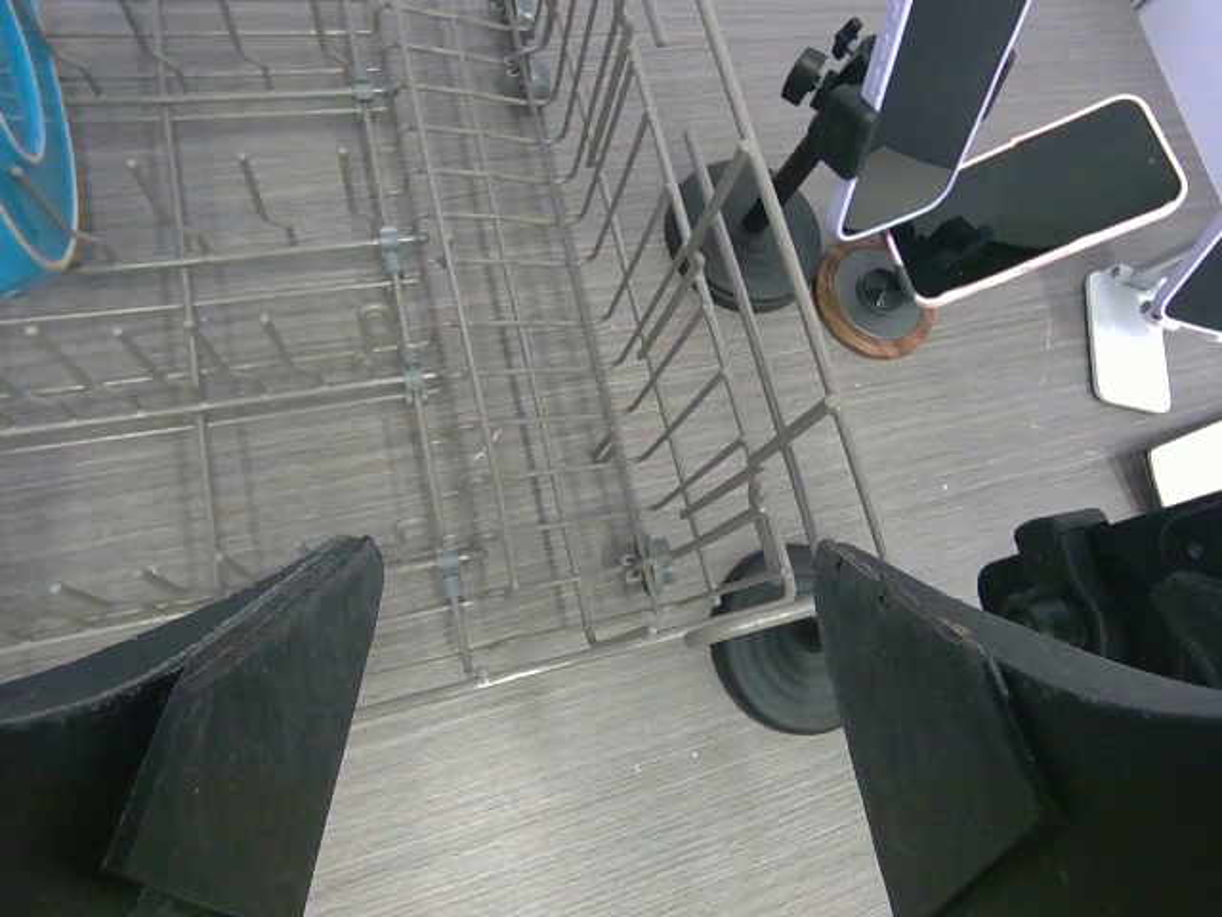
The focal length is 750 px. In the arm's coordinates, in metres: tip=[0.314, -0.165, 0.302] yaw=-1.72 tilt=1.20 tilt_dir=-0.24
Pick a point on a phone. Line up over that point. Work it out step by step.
Phone: at (1096, 172)
Spot straight below the gripper: (485, 650)
Offset right in the picture ≈ 0.317 m
Offset up in the picture ≈ 0.254 m
Picture right, in the arm's axes = (cos(yaw), sin(yaw)) = (cos(-1.72), sin(-1.72)) = (-0.149, -0.989)
Picture up, in the arm's axes = (-sin(yaw), cos(yaw)) = (0.989, -0.149)
Move = offset right × picture right + offset up × picture up = 0.317 × (-0.149, -0.989) + 0.254 × (0.989, -0.149) = (0.204, -0.351) m
New position = tip + move = (0.314, -0.165) + (0.204, -0.351) = (0.518, -0.516) m
Distance to move = √(0.204² + (-0.351)²) = 0.406 m
Lined up before the move (within 0.02 m)? 0.406 ≥ 0.02, so no
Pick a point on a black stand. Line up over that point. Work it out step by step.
Black stand: at (837, 134)
Spot straight below the gripper: (485, 650)
Offset right in the picture ≈ 0.130 m
Offset up in the picture ≈ 0.212 m
Picture right, in the arm's axes = (cos(yaw), sin(yaw)) = (cos(-1.72), sin(-1.72)) = (-0.149, -0.989)
Picture up, in the arm's axes = (-sin(yaw), cos(yaw)) = (0.989, -0.149)
Move = offset right × picture right + offset up × picture up = 0.130 × (-0.149, -0.989) + 0.212 × (0.989, -0.149) = (0.190, -0.160) m
New position = tip + move = (0.314, -0.165) + (0.190, -0.160) = (0.504, -0.325) m
Distance to move = √(0.190² + (-0.160)²) = 0.248 m
Lined up before the move (within 0.02 m)? 0.248 ≥ 0.02, so no
